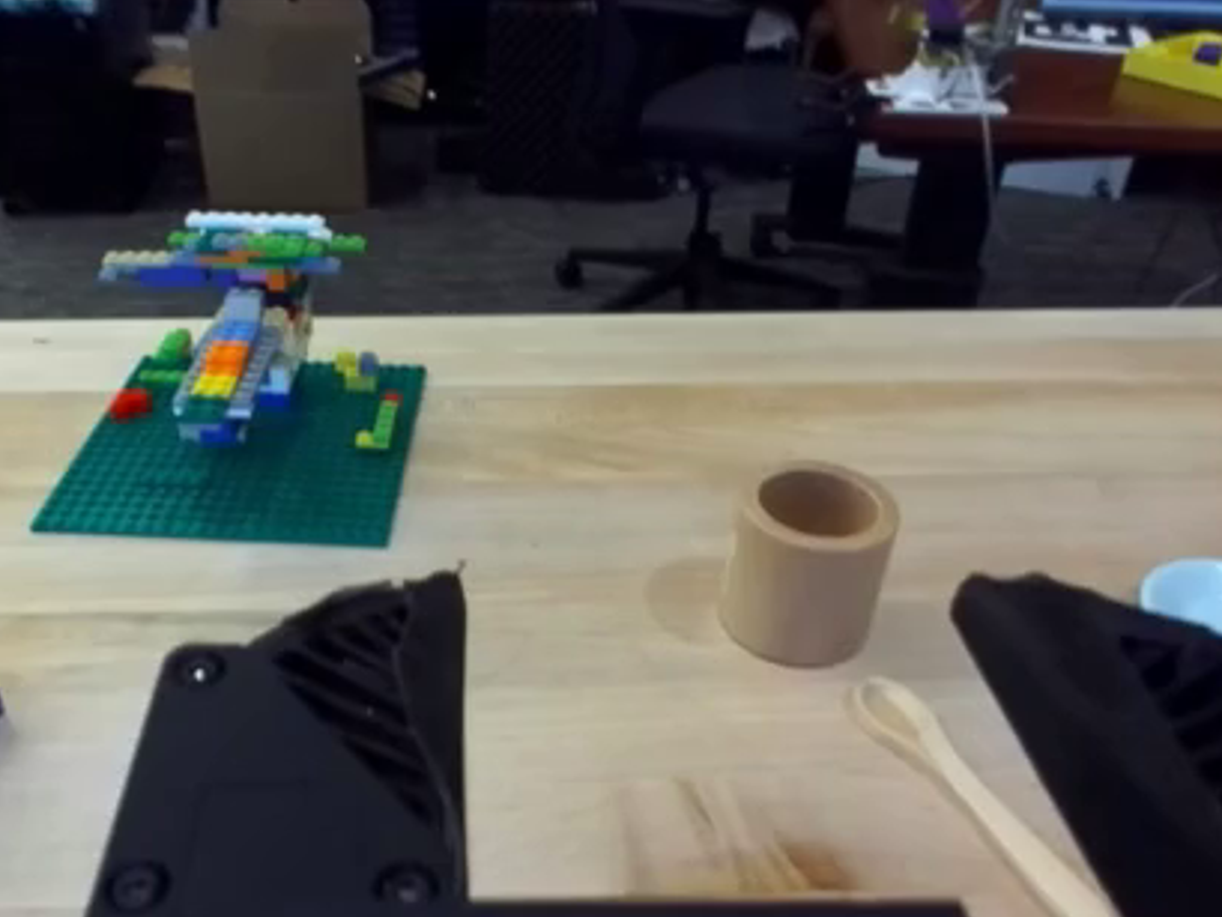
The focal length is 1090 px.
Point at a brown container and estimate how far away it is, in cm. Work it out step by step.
Position in the image: (817, 518)
Endpoints: (780, 662), (830, 462)
Size in pixels = sqrt((830 - 780)^2 + (662 - 462)^2) = 206 px
True size: about 8.0 cm
Distance = focal length * true size / size in pixels = 1090 * 8.0 / 206 = 42.3 cm
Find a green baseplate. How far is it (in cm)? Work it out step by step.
Position in the image: (291, 488)
Endpoints: (85, 442), (405, 457)
Size in pixels = sqrt((405 - 85)^2 + (457 - 442)^2) = 320 px
True size: about 15.8 cm
Distance = focal length * true size / size in pixels = 1090 * 15.8 / 320 = 53.8 cm
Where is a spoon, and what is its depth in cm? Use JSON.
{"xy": [888, 712], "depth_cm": 39.4}
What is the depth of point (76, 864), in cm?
34.5
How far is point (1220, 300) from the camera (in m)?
2.54
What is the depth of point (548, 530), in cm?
48.5
